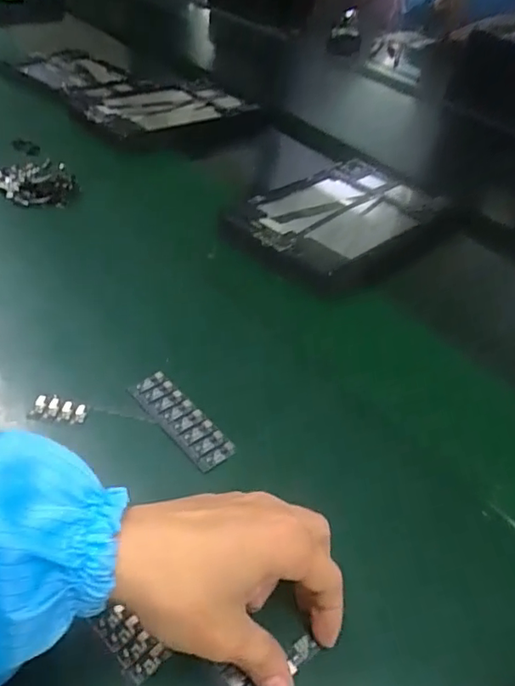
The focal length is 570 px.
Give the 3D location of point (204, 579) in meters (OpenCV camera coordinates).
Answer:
(-0.022, 0.098, 0.233)

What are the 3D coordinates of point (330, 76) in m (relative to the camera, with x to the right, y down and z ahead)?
(0.158, -0.578, 1.248)

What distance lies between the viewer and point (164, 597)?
0.225m

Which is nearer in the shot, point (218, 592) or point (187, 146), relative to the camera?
point (218, 592)

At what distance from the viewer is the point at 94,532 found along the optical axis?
224 mm

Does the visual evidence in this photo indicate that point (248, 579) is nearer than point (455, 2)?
Yes

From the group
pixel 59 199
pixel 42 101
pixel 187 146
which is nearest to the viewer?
pixel 59 199

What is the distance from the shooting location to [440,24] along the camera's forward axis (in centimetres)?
134.5

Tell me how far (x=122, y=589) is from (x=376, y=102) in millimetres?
1273

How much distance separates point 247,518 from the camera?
0.253m

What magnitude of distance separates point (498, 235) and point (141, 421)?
511 millimetres

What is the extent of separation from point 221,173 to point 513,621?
0.687 meters

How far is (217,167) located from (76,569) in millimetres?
699

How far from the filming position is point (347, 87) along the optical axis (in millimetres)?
1260

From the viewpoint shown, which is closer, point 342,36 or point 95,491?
point 95,491

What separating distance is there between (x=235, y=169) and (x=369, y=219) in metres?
0.301

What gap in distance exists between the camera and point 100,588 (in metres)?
0.216

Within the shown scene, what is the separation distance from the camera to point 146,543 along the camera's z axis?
232 mm

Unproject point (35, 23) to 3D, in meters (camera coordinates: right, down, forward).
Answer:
(-0.476, -0.684, 1.234)

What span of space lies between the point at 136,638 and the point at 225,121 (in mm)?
668

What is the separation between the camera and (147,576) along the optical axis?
0.225 meters

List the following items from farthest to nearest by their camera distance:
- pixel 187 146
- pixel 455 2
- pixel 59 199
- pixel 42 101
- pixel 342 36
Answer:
pixel 455 2 > pixel 342 36 > pixel 42 101 > pixel 187 146 > pixel 59 199

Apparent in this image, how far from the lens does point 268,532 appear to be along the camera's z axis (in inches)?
9.85
